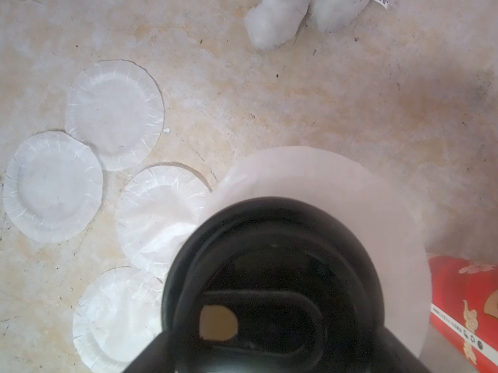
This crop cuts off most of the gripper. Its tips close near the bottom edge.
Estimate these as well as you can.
<question>how far is the black lid at (273,261) in front of gripper along the direction its pointing</question>
<answer>1.2 cm.</answer>
<question>For a straight-on approach to the black lid at (273,261), what lateral and vertical repositioning does the gripper need first?
a: right by 0.1 cm; down by 3.0 cm
b: right by 0.1 cm; up by 3.0 cm</question>
<answer>b</answer>
